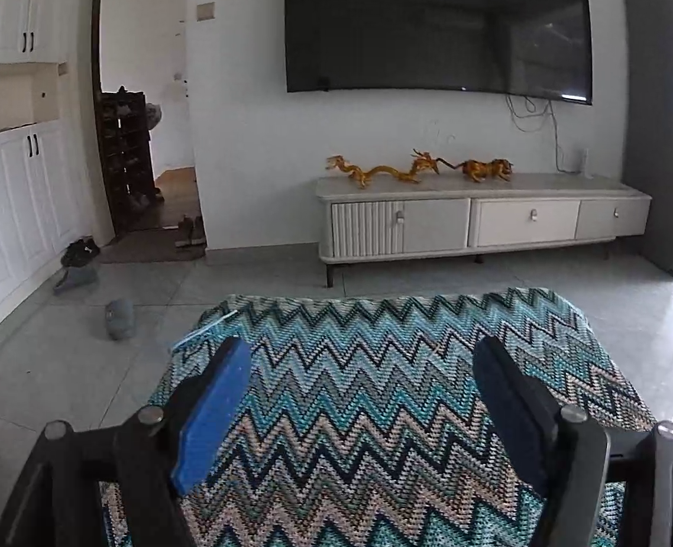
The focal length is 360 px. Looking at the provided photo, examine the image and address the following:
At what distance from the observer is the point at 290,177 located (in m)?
1.600

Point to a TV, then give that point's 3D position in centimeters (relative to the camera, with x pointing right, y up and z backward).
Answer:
(437,10), at (42.8, 114.1, -123.9)

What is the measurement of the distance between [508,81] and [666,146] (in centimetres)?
99.5

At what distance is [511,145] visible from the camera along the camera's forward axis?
157.8cm

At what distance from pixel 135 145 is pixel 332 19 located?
7.564 feet

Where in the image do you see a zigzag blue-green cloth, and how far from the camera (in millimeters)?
[367, 436], 347 millimeters

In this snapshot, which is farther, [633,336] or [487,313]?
[633,336]

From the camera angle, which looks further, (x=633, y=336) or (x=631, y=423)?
(x=633, y=336)

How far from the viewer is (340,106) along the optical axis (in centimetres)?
146.0

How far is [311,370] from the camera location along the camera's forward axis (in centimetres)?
44.3

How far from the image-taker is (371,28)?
4.182 feet

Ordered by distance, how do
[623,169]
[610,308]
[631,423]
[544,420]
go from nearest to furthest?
[544,420] < [631,423] < [610,308] < [623,169]

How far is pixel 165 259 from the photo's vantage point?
6.237 feet

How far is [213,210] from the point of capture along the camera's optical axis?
1.689 metres

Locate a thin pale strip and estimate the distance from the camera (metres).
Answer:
(192, 342), 0.484 metres

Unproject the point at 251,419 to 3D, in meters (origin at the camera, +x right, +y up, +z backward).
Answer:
(-0.095, -0.161, -0.371)

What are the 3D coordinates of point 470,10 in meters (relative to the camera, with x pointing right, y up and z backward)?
(0.586, 1.170, -1.234)

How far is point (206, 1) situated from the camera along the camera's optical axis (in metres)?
1.231

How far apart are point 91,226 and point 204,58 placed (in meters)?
1.488

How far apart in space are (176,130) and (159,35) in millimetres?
1187

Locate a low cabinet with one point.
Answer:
(480, 217)
